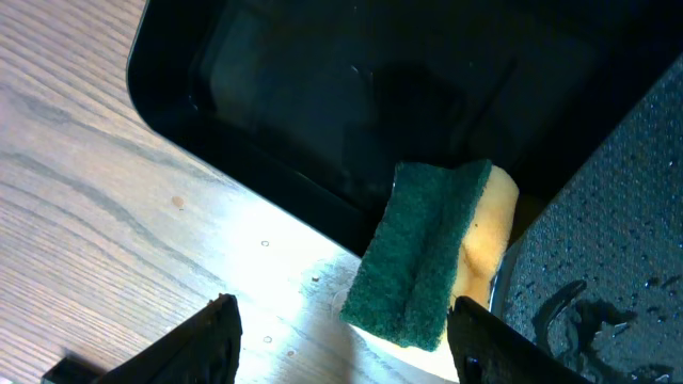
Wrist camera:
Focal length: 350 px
<question>The wet round tray at x=618, y=235 closer than 11 cm to the fingertips? Reply YES or NO.</question>
<answer>NO</answer>
